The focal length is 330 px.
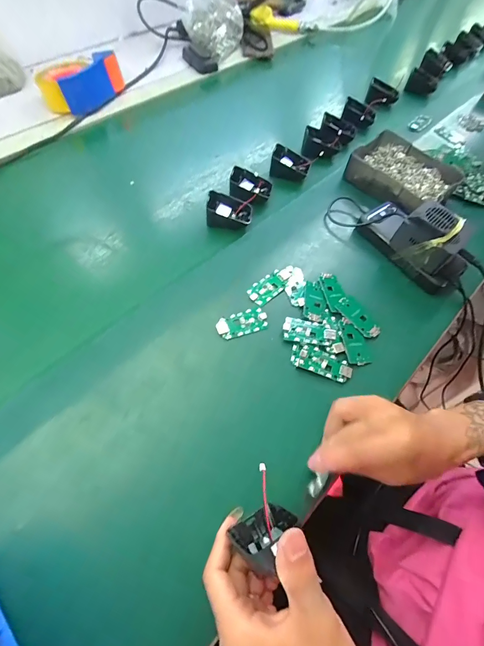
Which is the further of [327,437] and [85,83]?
[85,83]

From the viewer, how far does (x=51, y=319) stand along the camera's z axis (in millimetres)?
652

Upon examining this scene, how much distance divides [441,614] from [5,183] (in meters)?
0.839

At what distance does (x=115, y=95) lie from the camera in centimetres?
66.7

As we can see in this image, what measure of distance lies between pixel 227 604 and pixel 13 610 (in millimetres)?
200

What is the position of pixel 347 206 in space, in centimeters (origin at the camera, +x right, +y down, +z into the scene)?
(17.0, -18.8, 53.2)

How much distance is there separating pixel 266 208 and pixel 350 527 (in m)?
0.486

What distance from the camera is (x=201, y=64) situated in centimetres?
73.4

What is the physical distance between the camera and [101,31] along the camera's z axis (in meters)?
0.959

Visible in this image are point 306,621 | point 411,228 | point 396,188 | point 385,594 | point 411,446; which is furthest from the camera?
point 396,188

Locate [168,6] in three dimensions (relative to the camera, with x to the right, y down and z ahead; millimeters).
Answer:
(-185, -796, 830)

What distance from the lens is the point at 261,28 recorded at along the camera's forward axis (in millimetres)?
923

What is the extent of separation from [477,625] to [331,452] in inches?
8.51

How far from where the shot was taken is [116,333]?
0.422 metres

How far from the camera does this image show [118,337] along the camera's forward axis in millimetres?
421

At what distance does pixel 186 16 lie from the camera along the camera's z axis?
80.8 cm

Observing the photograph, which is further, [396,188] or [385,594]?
[396,188]

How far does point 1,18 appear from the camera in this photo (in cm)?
92.4

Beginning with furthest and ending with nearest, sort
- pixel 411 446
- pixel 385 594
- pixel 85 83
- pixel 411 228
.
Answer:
pixel 85 83
pixel 411 228
pixel 385 594
pixel 411 446

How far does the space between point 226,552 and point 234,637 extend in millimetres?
49

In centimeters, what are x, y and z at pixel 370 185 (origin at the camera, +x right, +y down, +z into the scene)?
(21.3, -22.8, 54.7)

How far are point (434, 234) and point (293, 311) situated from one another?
202 millimetres

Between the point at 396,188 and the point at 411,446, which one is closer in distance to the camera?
the point at 411,446
